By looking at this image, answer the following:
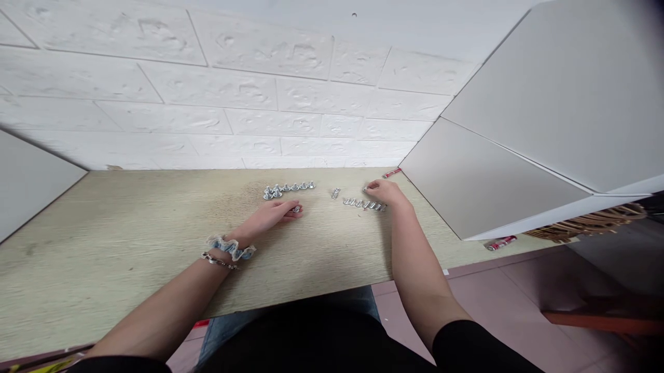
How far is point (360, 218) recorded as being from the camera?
396 mm

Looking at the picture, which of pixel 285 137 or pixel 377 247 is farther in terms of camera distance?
pixel 285 137

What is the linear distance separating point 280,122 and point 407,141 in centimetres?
38.5

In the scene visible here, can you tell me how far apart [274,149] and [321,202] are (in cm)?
22.6

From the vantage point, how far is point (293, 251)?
12.32 inches

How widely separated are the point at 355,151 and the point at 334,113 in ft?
0.553

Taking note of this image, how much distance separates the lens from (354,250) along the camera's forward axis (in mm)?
330

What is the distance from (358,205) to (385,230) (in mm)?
101

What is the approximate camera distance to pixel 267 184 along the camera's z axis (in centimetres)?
44.5

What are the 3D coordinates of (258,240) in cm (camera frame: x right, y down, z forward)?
(-13.0, 13.5, 31.6)

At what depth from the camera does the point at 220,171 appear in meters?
0.470

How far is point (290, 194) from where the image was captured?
1.405ft

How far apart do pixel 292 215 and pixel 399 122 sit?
41.5 centimetres

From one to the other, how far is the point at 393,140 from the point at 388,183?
0.662 ft

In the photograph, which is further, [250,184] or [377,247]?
[250,184]

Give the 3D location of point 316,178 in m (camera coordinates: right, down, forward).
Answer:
(-0.028, -0.037, 0.492)

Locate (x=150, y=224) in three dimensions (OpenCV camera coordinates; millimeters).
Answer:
(-351, 97, 330)

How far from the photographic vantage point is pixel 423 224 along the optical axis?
416 mm

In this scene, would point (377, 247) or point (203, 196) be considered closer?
point (377, 247)

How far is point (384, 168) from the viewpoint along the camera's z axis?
24.02 inches

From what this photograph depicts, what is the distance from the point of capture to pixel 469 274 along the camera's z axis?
1147 mm
